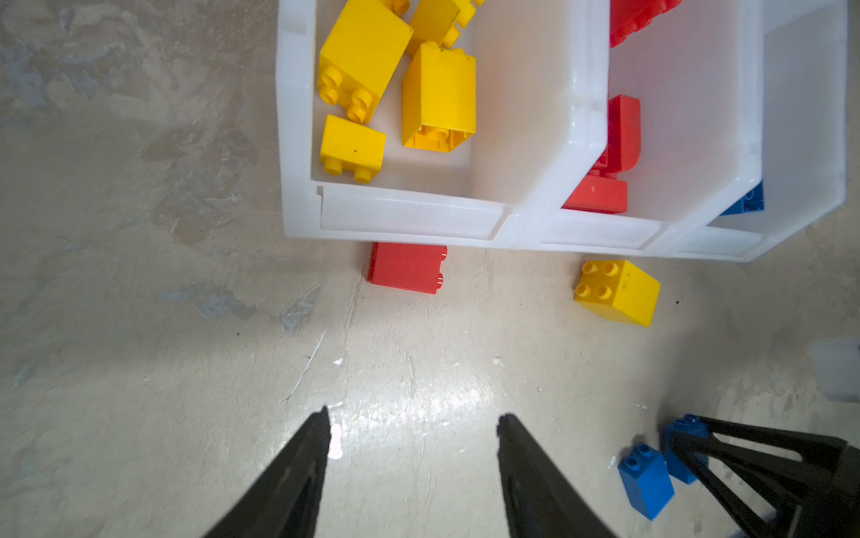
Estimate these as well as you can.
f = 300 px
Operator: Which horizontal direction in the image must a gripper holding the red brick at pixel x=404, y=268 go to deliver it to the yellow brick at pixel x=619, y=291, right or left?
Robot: right
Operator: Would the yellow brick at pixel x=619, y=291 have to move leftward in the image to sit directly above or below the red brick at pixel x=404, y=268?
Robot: yes
